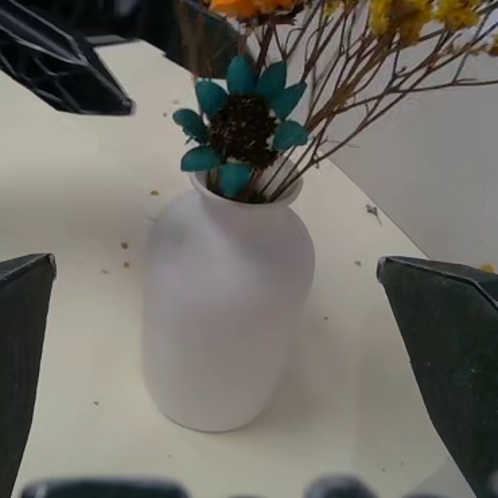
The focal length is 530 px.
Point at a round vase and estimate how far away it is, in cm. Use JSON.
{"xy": [230, 264], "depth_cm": 21.5}
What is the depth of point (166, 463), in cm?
26.5
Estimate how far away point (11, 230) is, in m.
0.380
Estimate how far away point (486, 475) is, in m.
0.072
